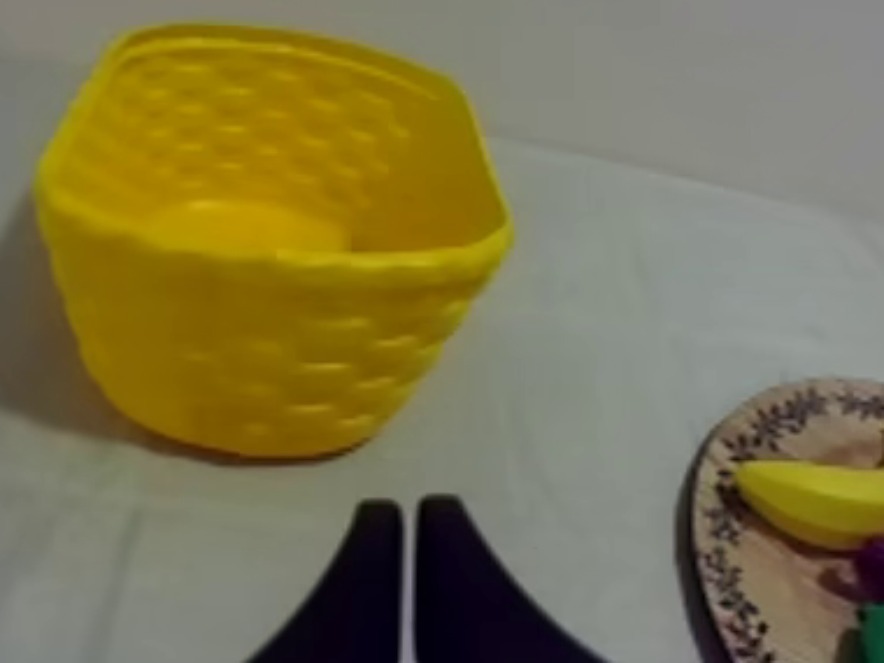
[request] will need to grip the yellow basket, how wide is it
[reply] About 0.174 m
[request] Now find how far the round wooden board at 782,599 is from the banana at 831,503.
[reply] About 0.052 m
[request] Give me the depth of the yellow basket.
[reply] About 0.333 m
